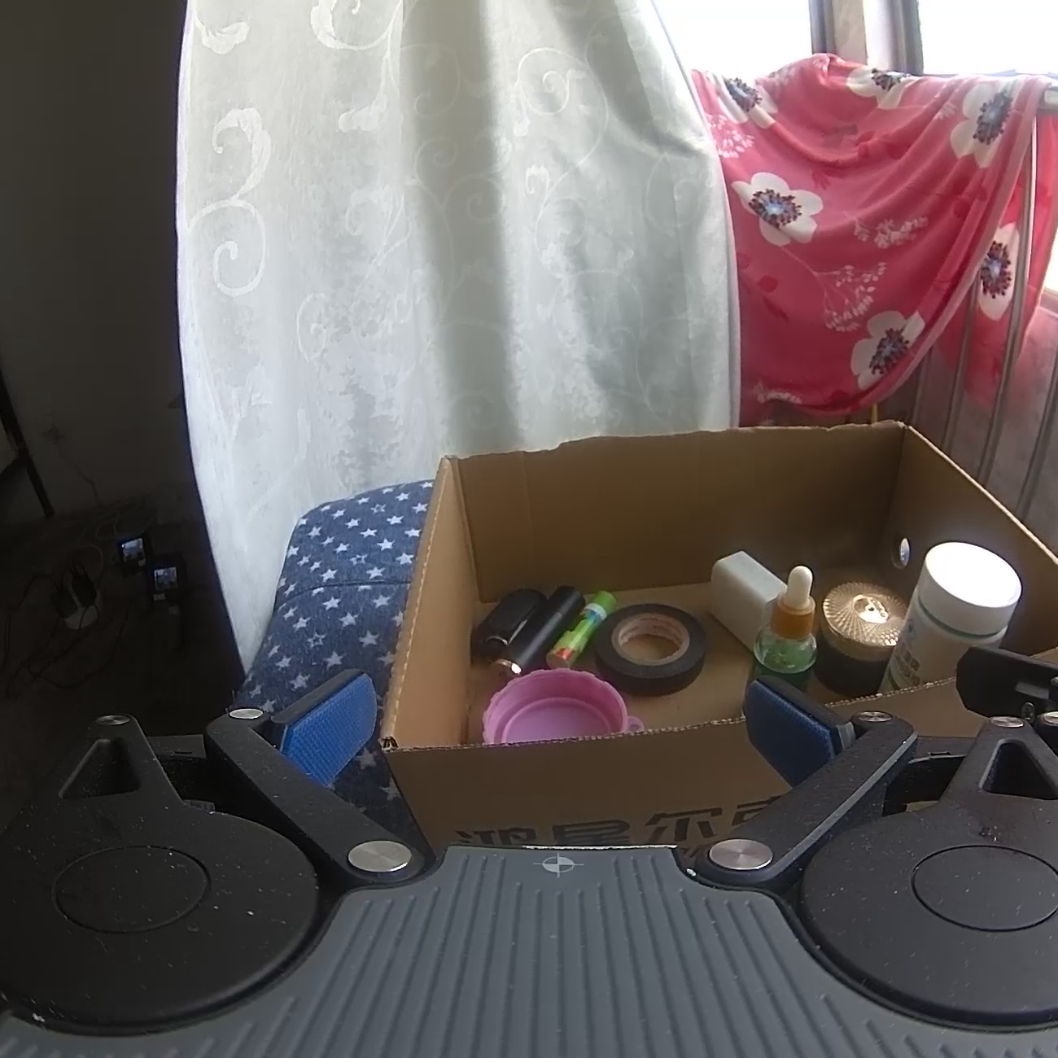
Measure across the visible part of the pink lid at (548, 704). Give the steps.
True size ≈ 7.1 cm
Opposite edges: (485, 710), (622, 698)
Size in the image = √((622 - 485)² + (710 - 698)²) = 138 px
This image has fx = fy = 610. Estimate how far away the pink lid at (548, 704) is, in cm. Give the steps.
Depth = focal length × true size / size in the image = 610 × 7.1 / 138 = 31.4 cm
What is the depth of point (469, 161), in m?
0.75
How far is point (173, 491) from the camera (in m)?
1.62
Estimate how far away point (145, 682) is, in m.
1.01
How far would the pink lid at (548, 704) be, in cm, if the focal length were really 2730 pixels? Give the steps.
Depth = focal length × true size / size in the image = 2730 × 7.1 / 138 = 140.5 cm
